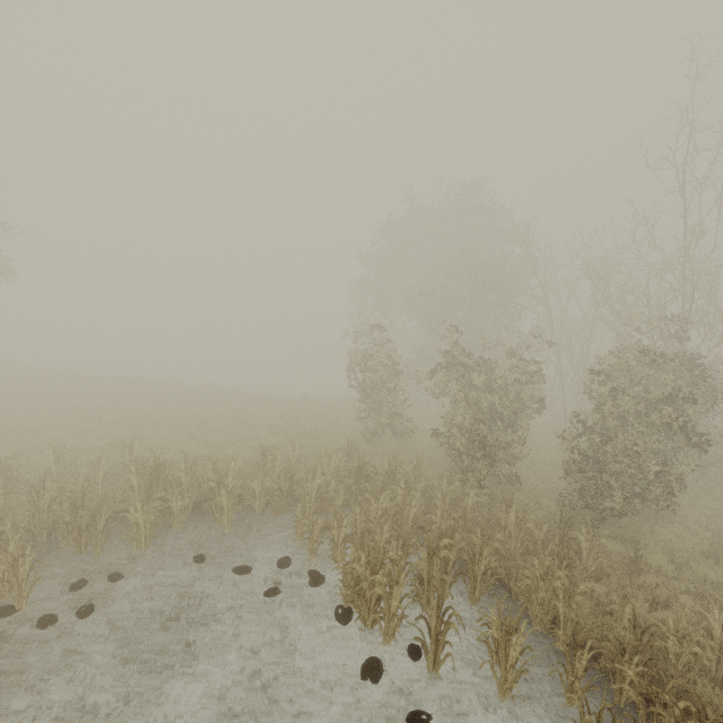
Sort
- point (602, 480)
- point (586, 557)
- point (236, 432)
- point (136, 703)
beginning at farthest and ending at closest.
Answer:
point (236, 432) > point (602, 480) > point (586, 557) > point (136, 703)

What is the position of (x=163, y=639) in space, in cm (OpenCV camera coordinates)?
(-388, 546, 708)

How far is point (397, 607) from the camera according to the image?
721 cm

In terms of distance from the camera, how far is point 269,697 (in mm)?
6223

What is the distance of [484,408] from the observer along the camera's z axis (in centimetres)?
1380

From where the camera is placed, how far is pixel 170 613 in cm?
766

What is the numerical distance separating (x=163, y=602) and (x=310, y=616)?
323 cm

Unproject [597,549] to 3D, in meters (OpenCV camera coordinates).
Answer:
(6.66, 5.32, 10.23)

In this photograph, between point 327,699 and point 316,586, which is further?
point 316,586

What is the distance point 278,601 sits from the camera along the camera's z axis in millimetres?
8219

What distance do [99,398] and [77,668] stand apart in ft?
62.7

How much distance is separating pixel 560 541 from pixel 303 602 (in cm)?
640

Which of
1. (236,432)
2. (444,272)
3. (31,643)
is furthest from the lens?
(444,272)

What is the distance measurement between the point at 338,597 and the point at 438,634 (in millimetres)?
2779

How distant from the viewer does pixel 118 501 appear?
11.4 m

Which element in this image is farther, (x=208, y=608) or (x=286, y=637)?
(x=208, y=608)

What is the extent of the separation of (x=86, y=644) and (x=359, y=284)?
1116 inches

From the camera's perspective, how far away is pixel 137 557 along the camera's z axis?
30.1 ft

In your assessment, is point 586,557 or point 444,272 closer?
point 586,557

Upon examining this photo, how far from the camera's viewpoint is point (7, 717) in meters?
5.59

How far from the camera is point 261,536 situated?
34.3 feet

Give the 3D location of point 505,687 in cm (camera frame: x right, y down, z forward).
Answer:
(250, 565, 627)
